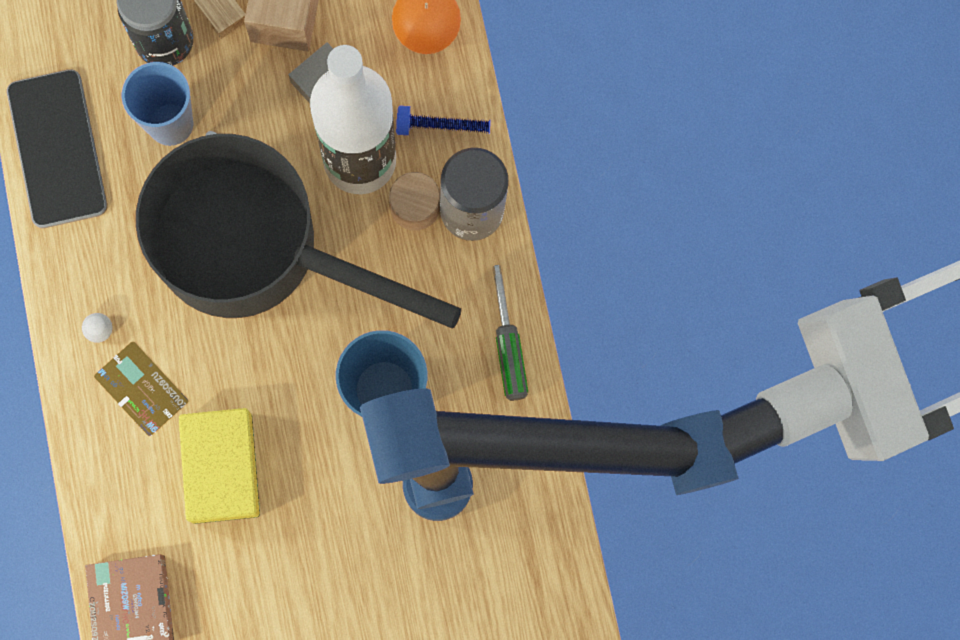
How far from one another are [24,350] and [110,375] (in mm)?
965

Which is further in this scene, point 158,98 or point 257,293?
point 158,98

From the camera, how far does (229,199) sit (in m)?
1.747

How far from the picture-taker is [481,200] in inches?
64.24

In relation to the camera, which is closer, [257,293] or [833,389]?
[833,389]

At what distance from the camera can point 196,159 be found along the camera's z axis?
5.617ft

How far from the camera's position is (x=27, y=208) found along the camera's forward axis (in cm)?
174.3

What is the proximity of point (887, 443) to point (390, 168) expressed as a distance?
598mm

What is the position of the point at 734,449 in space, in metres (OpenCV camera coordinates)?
(0.206, 0.105, 1.372)

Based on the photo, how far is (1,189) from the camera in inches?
104.96

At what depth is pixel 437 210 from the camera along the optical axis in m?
1.724

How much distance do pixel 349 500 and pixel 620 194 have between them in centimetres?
112.3

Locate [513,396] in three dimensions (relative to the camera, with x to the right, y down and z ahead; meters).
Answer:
(0.034, 0.077, 1.699)

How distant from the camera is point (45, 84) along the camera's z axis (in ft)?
5.775

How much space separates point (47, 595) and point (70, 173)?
3.321ft

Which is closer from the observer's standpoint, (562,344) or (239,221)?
(239,221)

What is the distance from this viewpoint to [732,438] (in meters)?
1.371
